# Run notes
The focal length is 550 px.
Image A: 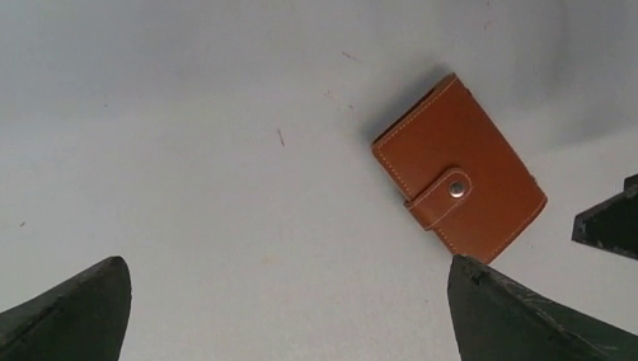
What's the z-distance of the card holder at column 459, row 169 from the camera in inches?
13.3 in

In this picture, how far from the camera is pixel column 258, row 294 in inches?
12.8 in

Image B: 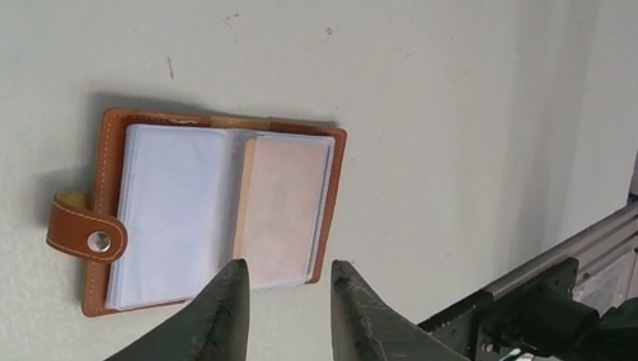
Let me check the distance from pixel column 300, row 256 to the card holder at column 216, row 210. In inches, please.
2.9 in

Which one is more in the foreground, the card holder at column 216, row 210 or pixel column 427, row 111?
The card holder at column 216, row 210

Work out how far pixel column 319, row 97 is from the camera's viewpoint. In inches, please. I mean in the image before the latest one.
13.3 in

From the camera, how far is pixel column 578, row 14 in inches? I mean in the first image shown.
15.4 in

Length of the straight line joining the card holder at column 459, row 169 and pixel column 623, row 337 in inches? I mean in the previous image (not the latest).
9.9 in

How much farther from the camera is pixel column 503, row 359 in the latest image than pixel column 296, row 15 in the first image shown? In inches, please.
9.5 in

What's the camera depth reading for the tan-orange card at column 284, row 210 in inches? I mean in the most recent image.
12.8 in

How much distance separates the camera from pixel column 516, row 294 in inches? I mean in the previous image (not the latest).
4.5 in

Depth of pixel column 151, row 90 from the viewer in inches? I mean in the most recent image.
10.4 in

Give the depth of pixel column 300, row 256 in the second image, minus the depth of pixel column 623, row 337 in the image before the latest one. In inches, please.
9.9 in

